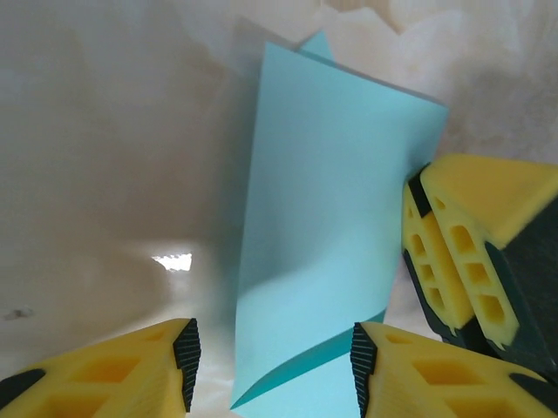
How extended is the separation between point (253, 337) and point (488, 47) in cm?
14.9

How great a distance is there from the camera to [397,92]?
12.0 centimetres

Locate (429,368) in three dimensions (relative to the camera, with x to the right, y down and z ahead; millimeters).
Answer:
(33, 33, 71)

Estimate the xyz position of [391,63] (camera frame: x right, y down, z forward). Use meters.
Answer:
(0.039, -0.050, 0.114)

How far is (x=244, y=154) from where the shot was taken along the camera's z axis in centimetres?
9.7

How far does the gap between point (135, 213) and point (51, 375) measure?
39mm

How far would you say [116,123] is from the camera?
0.253ft

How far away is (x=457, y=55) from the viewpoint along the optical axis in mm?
131

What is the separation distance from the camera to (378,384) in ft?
0.245

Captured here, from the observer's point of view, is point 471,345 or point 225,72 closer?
point 225,72

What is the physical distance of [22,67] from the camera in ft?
0.213

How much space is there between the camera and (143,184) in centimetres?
8.5

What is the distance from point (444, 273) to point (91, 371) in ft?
0.392

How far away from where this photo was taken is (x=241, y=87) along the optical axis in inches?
3.53

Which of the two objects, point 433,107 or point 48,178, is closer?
point 48,178

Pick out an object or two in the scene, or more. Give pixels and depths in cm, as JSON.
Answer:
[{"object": "paper", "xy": [330, 218], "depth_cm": 12.4}]

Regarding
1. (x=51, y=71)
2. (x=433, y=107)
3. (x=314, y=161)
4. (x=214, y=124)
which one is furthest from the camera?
(x=433, y=107)

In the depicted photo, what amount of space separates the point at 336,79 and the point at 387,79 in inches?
0.90
